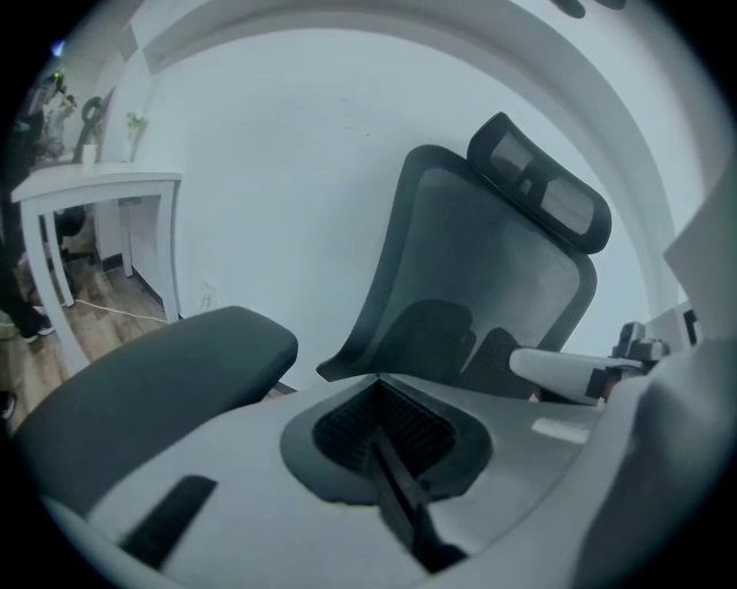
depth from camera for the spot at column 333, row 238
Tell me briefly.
It's about 403 mm away.
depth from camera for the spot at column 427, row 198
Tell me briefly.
It's about 297 mm away.
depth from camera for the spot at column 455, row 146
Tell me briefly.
It's about 295 mm away.
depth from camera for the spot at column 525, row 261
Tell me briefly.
It's about 286 mm away.
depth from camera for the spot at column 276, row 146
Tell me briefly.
It's about 330 mm away.
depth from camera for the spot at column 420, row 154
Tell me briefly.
It's about 289 mm away.
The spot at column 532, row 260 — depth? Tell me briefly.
281 mm from the camera.
